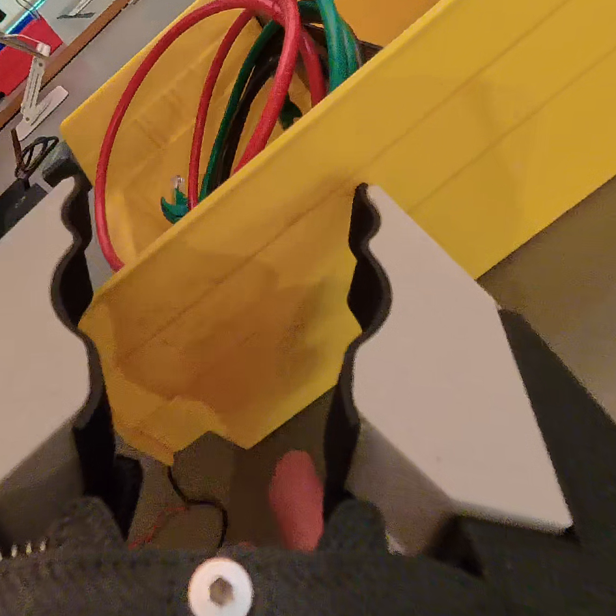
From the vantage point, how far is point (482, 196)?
172mm

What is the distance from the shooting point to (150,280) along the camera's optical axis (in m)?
0.139

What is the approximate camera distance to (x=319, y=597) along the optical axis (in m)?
0.055

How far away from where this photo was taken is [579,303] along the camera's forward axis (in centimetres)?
18.3

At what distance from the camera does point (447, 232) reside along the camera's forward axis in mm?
175

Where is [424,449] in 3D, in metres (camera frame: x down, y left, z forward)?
(0.017, -0.014, 0.074)

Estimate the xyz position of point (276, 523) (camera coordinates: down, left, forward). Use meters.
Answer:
(0.072, 0.013, 0.193)

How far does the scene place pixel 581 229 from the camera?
0.646 feet

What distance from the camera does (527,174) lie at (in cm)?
17.4

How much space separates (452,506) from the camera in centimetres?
6.9

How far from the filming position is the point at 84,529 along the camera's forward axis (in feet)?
0.191
